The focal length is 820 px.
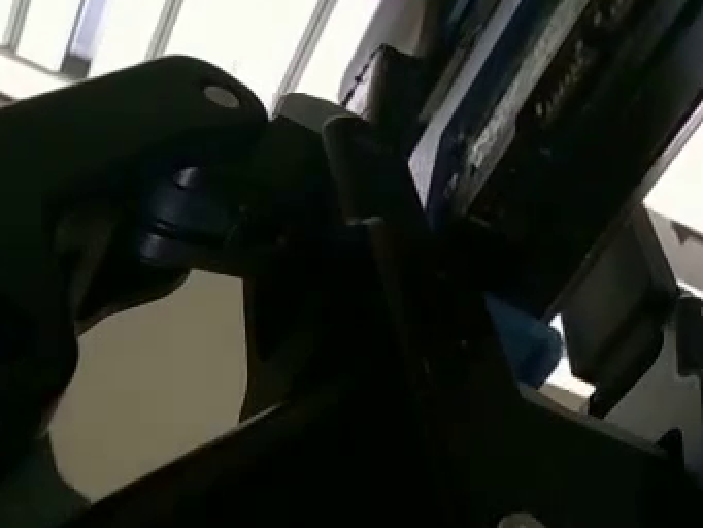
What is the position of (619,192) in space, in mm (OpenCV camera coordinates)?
(31, -8, 91)

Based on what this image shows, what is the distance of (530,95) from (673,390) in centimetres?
4.2

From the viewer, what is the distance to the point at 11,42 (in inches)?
10.26

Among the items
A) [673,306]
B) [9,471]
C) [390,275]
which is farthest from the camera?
[673,306]

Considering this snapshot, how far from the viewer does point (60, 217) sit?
0.083m

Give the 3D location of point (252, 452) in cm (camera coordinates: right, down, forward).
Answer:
(-0.8, 1.6, 7.5)

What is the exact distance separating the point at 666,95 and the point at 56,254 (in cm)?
6.3

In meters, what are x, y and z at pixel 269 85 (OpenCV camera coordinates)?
(-0.025, -0.055, 0.255)

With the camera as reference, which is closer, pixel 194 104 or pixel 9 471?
pixel 9 471

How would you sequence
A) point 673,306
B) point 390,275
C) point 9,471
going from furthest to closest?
point 673,306 > point 390,275 > point 9,471

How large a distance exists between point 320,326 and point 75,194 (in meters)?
0.031

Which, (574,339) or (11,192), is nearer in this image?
(11,192)

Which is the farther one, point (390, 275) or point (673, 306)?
point (673, 306)

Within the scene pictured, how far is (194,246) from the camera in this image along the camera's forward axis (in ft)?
0.335

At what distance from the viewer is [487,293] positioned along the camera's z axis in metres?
0.102

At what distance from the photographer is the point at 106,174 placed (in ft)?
0.293

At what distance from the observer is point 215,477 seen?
7.2 centimetres

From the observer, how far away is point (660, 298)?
122mm

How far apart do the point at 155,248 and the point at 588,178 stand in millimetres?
51

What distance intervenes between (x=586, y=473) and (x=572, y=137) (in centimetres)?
3.7

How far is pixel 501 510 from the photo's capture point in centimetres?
6.8

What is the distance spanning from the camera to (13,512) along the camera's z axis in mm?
68

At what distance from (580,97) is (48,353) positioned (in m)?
0.059
